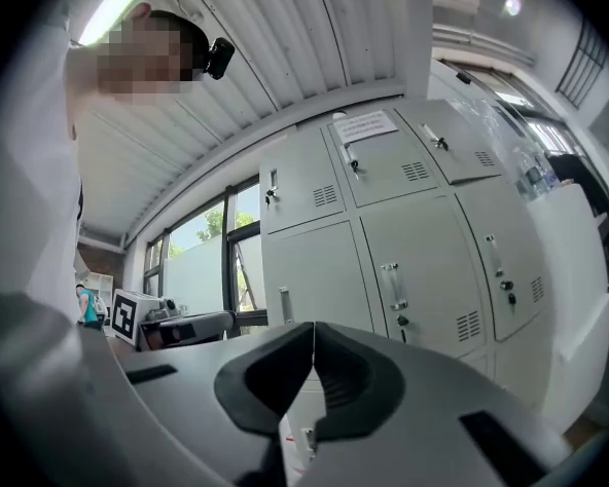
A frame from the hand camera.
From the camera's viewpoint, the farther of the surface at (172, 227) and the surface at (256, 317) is the surface at (172, 227).
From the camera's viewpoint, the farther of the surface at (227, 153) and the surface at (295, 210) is the surface at (227, 153).
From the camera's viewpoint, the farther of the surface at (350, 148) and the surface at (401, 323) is the surface at (350, 148).
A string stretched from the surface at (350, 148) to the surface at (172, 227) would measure 3.12 metres.
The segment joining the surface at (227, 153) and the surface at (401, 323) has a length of 1.96 metres.
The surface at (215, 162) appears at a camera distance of 1.54 metres.
